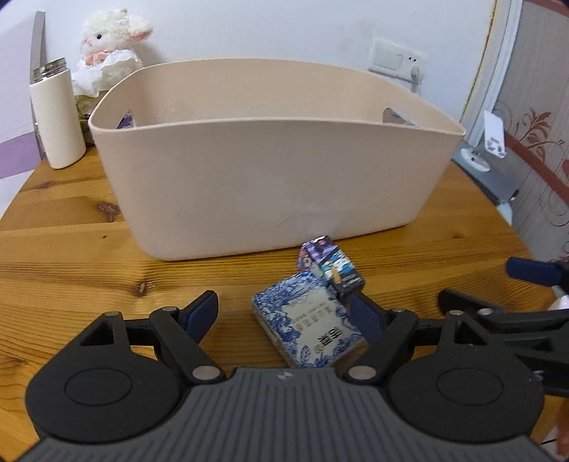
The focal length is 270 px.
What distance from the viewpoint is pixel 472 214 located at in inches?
11.98

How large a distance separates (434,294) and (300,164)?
0.541ft

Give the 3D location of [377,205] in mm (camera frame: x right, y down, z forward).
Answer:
(73, -21, 201)

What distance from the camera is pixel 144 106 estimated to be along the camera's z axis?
0.766 feet

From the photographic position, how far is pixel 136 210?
5.67 inches

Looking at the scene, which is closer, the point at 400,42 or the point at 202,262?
the point at 202,262

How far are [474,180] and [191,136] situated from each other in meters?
0.625

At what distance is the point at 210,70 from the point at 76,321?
28.1 cm

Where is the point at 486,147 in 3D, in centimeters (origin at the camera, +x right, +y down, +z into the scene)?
(46.7, -19.5, 46.3)

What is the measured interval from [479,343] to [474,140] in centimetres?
91.8

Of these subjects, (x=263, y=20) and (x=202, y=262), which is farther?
(x=263, y=20)

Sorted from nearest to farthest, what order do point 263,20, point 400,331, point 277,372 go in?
point 277,372 → point 400,331 → point 263,20

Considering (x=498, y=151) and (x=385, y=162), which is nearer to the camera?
(x=385, y=162)

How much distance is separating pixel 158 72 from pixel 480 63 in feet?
2.849

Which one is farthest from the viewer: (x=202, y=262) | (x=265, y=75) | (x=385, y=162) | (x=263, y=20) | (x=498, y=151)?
(x=498, y=151)

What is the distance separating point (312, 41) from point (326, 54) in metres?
0.046

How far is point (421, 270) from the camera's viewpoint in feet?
0.728

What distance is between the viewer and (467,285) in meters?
0.214

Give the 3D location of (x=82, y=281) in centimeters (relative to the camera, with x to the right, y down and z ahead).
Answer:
(-16.4, 4.1, 16.6)

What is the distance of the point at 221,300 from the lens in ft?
0.587

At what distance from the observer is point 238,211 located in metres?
0.163

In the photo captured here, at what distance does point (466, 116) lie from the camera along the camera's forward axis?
2.165 ft

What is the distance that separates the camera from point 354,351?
0.160 m
